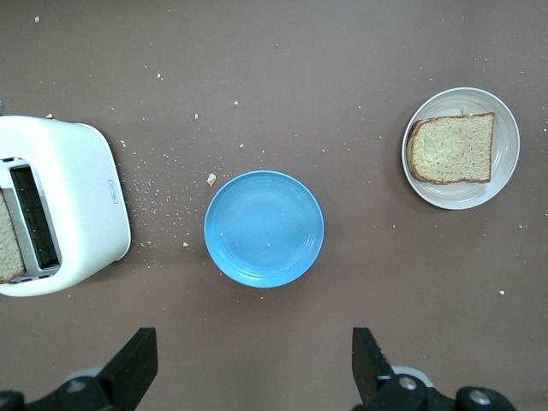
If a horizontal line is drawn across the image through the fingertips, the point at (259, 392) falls below it.
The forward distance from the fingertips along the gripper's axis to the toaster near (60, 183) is 9 inches.
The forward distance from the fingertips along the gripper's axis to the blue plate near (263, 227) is 16 inches.
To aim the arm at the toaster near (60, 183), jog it 10 inches to the left and 3 inches up.
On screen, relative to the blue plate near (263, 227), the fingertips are lower.
